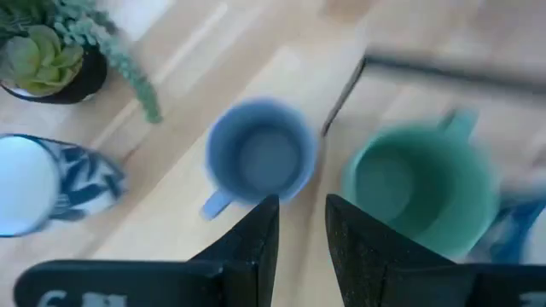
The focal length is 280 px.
the teal mug seen at (x=419, y=192) depth from viewpoint: 26.7 cm
proximity winner the spot at (x=89, y=210) vs the lavender mug seen at (x=259, y=158): The spot at (x=89, y=210)
the spot at (x=53, y=204) z-depth: 22.1 cm
